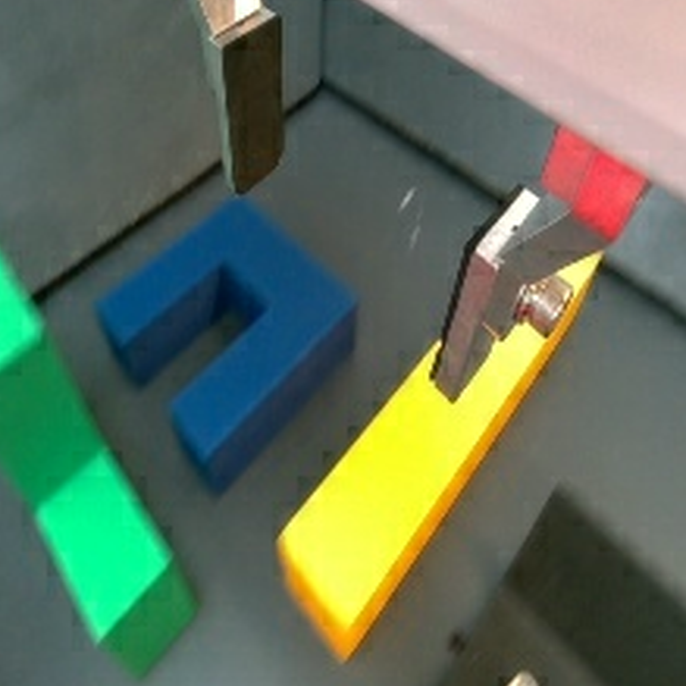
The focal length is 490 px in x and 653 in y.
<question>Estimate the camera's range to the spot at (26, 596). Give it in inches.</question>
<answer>Around 8.1 in.</answer>
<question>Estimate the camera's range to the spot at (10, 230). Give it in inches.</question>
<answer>Around 11.0 in.</answer>
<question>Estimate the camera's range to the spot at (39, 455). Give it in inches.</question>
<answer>Around 6.7 in.</answer>
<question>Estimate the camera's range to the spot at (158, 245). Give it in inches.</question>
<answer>Around 12.5 in.</answer>
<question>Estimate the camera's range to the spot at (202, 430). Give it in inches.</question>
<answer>Around 8.5 in.</answer>
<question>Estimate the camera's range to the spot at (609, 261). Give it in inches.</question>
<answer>Around 12.2 in.</answer>
